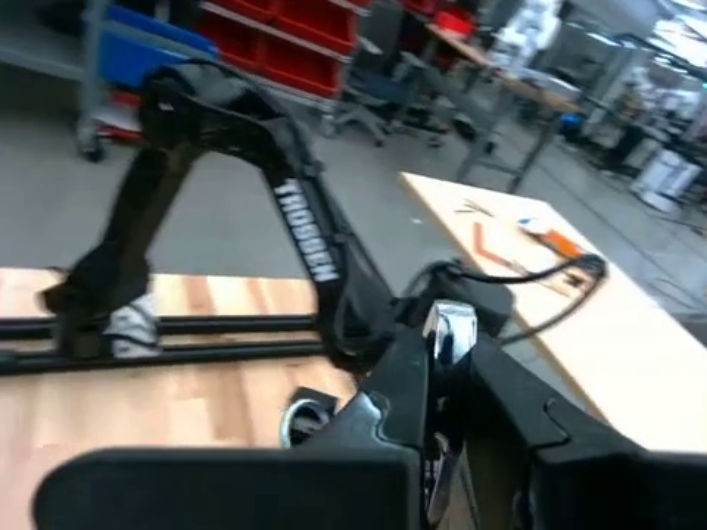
> Estimate, in the real 3D scene, the distance from the point at (x=522, y=437) to the point at (x=374, y=159). Report lengths in feet. Roughly is fine. Digits only.
12
> Estimate depth: the point at (x=374, y=159). Report lengths in feet. Roughly is fine. Digits only.
12
> The point at (x=245, y=21) — depth in feet? Roughly is fine. Digits only.
10
> Find the distance between the point at (x=189, y=196) and the camera. Report lengths in feet. Roughly is fine. Digits only.
8
> In this picture, how far from the camera is the point at (x=364, y=189) in feet? Roughly is fine. Digits only.
10
> closest to cam between the point at (x=128, y=211) and the point at (x=198, y=124)?
point at (x=198, y=124)
